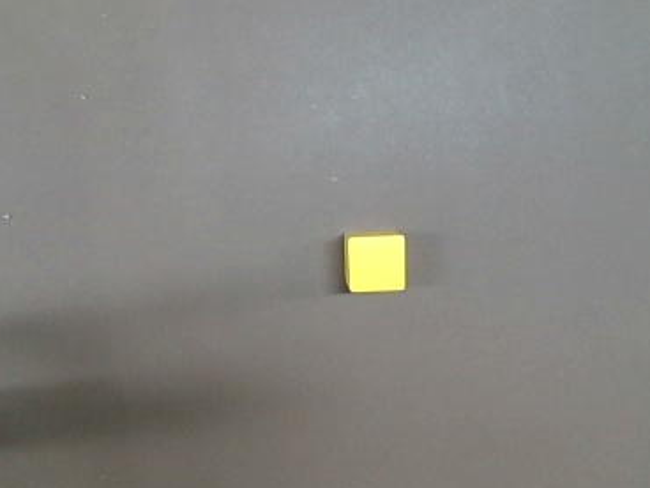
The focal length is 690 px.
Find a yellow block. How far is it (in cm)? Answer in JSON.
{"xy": [373, 255], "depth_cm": 60.9}
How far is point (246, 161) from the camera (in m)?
0.643
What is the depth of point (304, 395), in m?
0.679
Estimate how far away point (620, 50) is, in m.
0.618
